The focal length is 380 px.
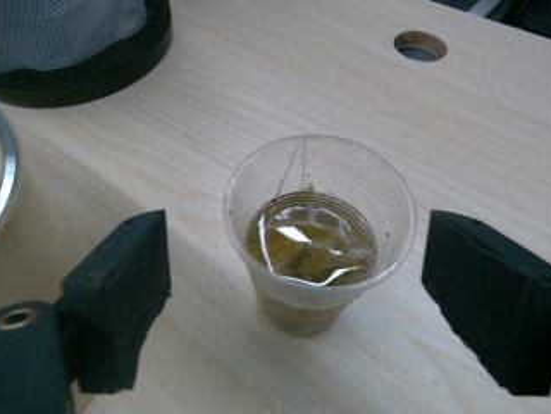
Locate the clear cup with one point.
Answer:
(321, 233)

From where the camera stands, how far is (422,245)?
0.24 meters

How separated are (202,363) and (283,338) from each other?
4.4 cm

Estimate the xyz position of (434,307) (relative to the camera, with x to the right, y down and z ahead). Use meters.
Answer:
(0.090, 0.057, 0.214)

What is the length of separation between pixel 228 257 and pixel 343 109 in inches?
6.17

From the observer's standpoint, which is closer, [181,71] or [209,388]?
[209,388]

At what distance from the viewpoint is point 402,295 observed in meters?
0.22

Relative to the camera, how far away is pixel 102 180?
10.14 inches

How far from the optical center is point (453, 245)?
8.8 centimetres

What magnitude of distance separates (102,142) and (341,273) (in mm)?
213

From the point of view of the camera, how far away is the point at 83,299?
0.208ft

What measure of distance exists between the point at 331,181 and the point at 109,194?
0.16 m

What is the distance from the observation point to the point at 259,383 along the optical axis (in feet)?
0.62

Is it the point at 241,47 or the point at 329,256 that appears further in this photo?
the point at 241,47

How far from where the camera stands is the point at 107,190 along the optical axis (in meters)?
0.25

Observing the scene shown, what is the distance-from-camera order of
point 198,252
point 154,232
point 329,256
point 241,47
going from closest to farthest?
point 154,232, point 329,256, point 198,252, point 241,47

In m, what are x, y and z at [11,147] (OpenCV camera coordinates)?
(-0.078, -0.018, 0.107)

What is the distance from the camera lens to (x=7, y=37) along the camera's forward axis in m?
0.27
